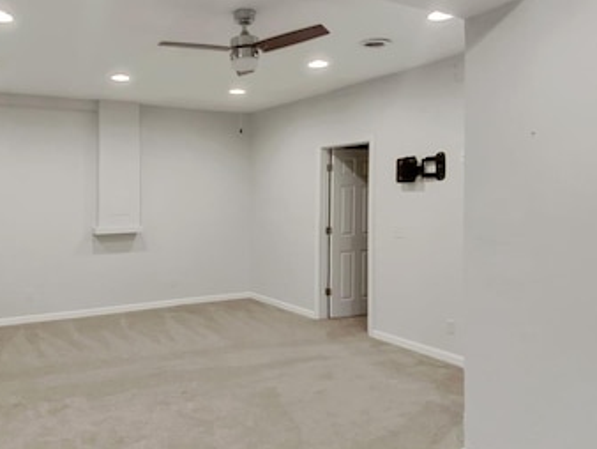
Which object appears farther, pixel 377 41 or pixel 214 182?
pixel 214 182

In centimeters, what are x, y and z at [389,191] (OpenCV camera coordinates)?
(85, -32, 554)

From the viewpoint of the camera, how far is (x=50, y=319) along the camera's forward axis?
5884 mm

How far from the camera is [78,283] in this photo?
20.1ft

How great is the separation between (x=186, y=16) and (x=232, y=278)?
177 inches

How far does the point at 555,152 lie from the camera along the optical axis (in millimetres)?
2658

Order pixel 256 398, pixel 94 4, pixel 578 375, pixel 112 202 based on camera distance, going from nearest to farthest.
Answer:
pixel 578 375 → pixel 94 4 → pixel 256 398 → pixel 112 202

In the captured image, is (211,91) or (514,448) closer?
(514,448)

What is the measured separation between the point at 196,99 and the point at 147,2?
10.2ft

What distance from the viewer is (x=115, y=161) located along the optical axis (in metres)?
6.23

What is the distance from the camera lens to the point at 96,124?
6180 millimetres

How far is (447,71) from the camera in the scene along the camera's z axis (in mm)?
4957

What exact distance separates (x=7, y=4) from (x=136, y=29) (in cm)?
86

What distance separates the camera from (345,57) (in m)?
4.66

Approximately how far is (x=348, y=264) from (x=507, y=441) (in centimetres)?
383

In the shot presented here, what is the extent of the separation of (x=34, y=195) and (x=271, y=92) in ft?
9.55

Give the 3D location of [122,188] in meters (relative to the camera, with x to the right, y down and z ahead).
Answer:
(-2.15, -0.44, 6.31)

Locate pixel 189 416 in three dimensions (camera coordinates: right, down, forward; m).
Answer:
(-0.72, 1.25, 3.41)

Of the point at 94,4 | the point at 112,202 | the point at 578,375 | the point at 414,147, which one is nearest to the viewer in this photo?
the point at 578,375

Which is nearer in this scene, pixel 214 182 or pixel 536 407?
pixel 536 407

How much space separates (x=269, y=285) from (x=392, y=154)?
2637 millimetres

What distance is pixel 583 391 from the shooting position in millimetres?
2594

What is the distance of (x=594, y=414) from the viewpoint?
2560mm
